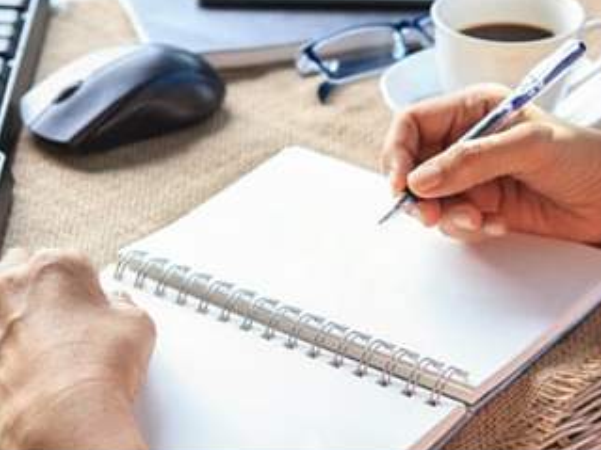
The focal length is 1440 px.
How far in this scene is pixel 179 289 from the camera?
2.76 feet

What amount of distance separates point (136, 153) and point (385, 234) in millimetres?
211

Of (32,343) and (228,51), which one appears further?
(228,51)

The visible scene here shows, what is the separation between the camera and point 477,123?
3.07 ft

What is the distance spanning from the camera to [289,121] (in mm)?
1041

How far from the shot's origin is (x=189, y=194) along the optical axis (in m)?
0.96

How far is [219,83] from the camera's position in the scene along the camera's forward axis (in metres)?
1.05

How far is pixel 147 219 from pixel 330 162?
0.13 meters

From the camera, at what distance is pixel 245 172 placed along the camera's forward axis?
0.98 meters

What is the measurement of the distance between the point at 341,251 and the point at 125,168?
20 centimetres

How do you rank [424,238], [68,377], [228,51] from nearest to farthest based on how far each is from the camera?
[68,377]
[424,238]
[228,51]

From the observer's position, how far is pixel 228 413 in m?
0.75

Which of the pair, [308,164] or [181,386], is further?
[308,164]

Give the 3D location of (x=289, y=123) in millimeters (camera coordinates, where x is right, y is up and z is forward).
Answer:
(-8, 73, 1038)

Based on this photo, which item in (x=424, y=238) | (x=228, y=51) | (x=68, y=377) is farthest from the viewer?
(x=228, y=51)

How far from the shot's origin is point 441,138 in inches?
37.2

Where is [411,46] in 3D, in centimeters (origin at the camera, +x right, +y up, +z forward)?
(9, 14, 113)

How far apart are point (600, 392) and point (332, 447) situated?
0.17 meters

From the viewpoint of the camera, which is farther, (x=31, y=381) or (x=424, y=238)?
(x=424, y=238)

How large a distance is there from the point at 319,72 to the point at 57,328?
1.30 ft

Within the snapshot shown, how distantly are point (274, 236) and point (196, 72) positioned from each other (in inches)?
7.7

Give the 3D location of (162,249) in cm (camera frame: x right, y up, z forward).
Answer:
(-8, -1, 87)

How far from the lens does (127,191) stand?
38.0 inches
